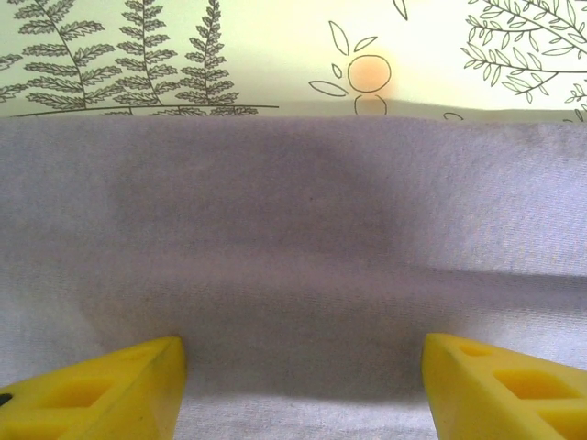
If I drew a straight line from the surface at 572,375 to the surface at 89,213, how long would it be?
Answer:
Estimated: 11.7 centimetres.
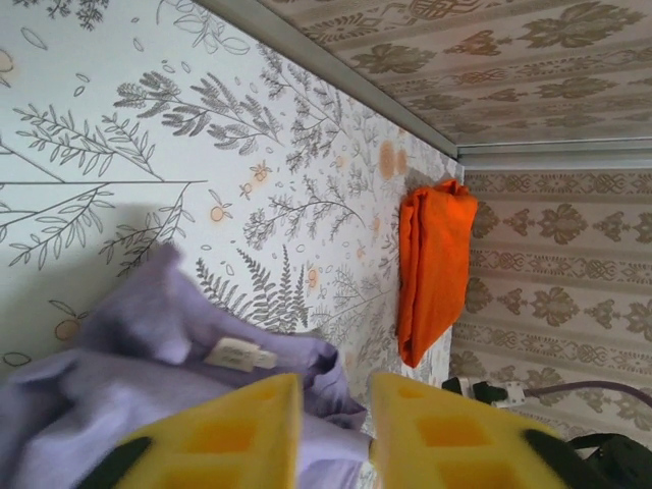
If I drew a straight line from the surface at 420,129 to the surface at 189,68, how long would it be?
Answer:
Estimated: 37.9 centimetres.
